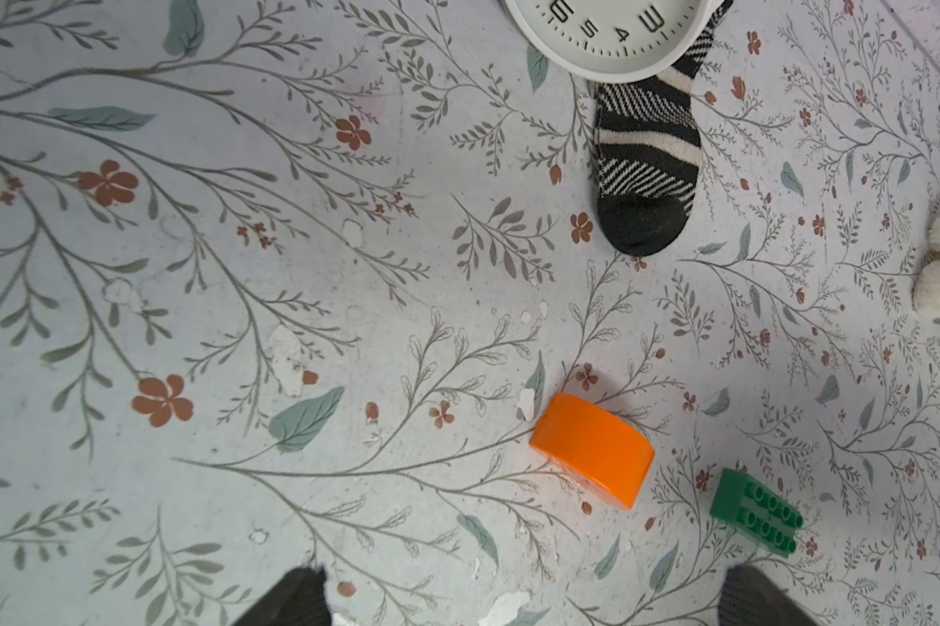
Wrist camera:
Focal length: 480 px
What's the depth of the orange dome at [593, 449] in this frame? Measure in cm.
23.3

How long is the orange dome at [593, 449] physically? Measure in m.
0.060

